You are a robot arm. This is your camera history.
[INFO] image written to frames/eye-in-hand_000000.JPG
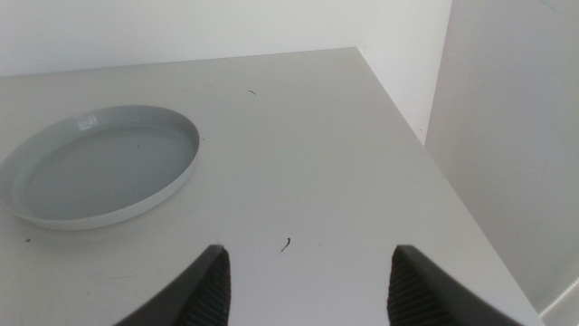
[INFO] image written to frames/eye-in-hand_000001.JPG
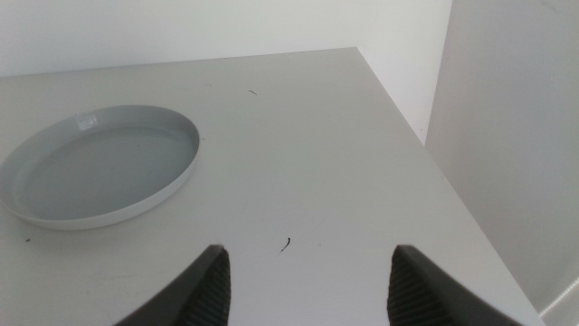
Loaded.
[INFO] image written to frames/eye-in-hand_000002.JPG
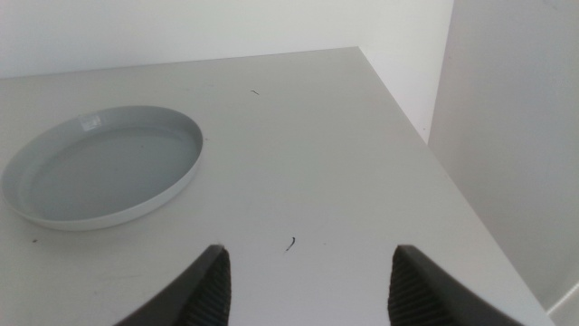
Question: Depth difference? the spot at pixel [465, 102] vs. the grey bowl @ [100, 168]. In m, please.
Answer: 0.216 metres

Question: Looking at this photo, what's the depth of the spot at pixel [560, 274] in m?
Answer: 0.474 metres

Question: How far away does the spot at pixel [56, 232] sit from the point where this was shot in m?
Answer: 0.347 metres

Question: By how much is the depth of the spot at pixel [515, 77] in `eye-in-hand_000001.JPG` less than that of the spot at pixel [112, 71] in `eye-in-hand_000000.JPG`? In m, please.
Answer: 0.087 metres

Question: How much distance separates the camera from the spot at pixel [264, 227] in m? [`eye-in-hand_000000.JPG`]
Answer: 0.342 metres

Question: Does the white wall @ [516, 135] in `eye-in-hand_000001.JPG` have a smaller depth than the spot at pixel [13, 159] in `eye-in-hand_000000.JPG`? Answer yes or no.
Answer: no

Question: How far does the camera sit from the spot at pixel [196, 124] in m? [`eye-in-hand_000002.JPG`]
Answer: 0.431 metres

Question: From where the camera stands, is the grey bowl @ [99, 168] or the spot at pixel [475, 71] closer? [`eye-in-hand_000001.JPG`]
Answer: the grey bowl @ [99, 168]

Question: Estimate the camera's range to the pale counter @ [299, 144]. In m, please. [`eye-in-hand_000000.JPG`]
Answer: 0.436 metres

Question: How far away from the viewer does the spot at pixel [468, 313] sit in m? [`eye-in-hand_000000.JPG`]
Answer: 0.079 metres

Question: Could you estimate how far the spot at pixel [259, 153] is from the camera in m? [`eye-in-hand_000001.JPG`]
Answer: 0.425 metres

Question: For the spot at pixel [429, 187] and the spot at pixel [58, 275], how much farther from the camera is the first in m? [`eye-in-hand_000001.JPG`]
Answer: 0.066 metres

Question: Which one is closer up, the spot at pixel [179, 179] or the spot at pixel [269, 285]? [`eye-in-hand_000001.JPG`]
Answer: the spot at pixel [269, 285]

